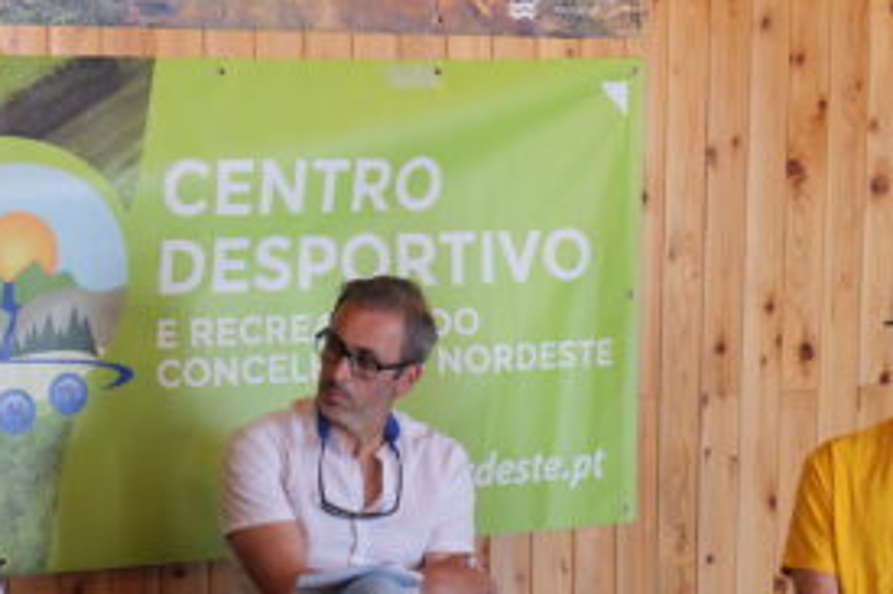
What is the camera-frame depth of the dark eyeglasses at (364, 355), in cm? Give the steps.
Edges: (316, 342), (422, 367)
Physical size parallel to the image plane ~ 18.7 cm
Apparent size = sqrt((422 - 316)**2 + (367 - 342)**2) = 109 px
Focal length ~ 2420 px
Distance from the camera = focal length * physical size / apparent size = 2420 * 18.7 / 109 = 415.2 cm
